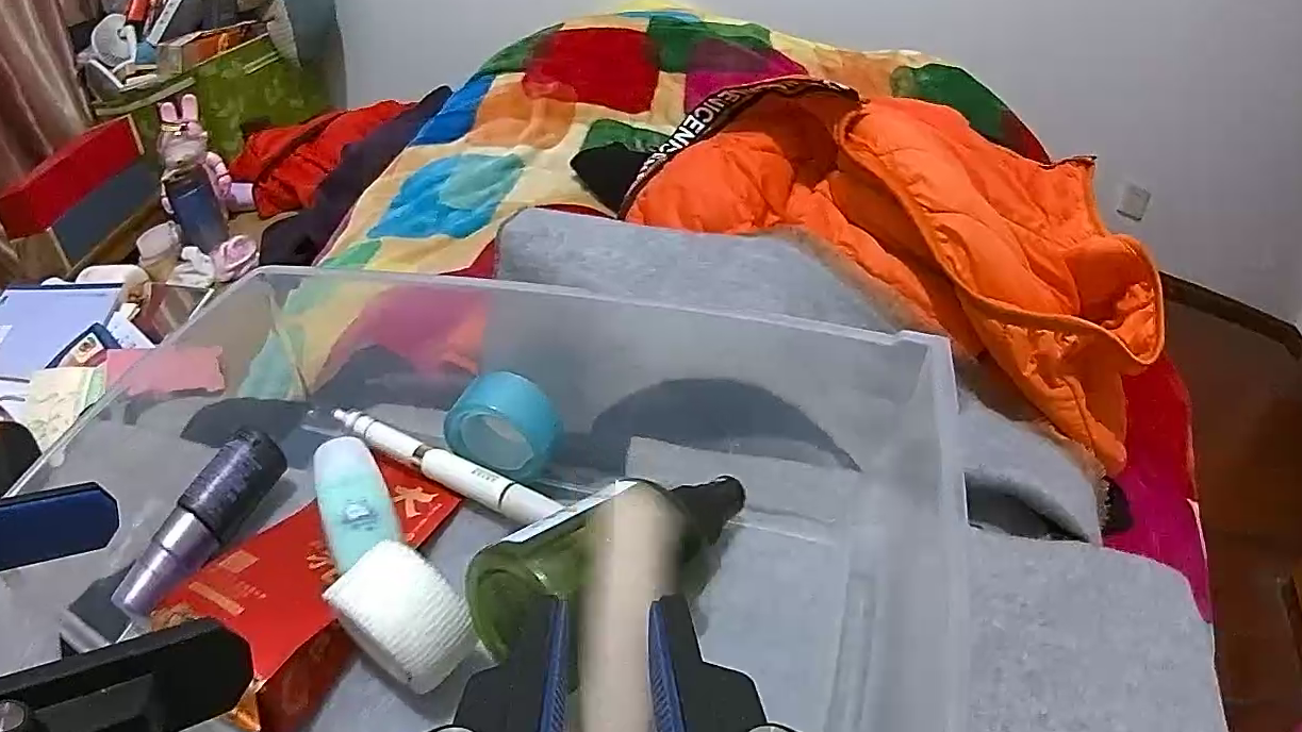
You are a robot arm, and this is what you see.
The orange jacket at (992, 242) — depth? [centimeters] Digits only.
30.9
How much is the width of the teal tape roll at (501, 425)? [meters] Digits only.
0.038
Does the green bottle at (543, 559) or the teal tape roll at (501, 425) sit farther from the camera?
teal tape roll
